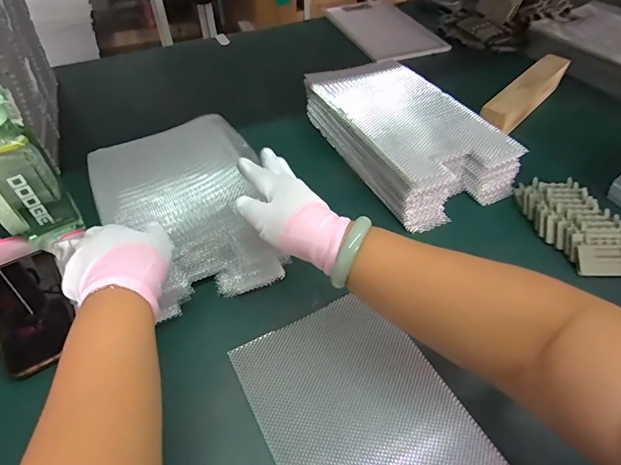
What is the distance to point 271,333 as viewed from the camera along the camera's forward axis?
1.535 feet

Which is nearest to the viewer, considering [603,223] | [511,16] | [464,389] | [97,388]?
[97,388]

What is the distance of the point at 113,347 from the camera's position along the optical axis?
10.82 inches

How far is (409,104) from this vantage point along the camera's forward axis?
0.657 m

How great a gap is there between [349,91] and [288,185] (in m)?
0.355

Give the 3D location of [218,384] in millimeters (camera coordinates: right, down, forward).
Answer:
(-102, 168, 422)

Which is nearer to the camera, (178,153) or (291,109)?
(178,153)

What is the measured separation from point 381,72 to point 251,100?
0.421m

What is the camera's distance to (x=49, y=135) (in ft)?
2.158

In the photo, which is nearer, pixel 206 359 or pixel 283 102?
pixel 206 359

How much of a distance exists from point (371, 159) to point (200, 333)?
0.354 m

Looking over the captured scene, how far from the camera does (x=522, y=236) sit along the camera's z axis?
57.3cm

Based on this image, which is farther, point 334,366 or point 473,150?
point 473,150

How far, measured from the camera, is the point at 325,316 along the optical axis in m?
0.480

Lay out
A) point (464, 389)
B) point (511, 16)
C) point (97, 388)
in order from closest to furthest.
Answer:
1. point (97, 388)
2. point (464, 389)
3. point (511, 16)

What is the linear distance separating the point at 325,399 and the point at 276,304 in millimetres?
128

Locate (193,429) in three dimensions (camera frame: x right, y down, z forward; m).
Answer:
(-0.118, 0.199, 0.384)

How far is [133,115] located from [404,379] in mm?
856

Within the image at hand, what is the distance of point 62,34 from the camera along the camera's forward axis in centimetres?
197.2

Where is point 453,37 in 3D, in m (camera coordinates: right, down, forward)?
(0.348, -0.477, 0.961)

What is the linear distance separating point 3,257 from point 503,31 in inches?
42.44

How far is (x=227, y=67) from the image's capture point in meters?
1.006

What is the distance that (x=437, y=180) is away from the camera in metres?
0.539
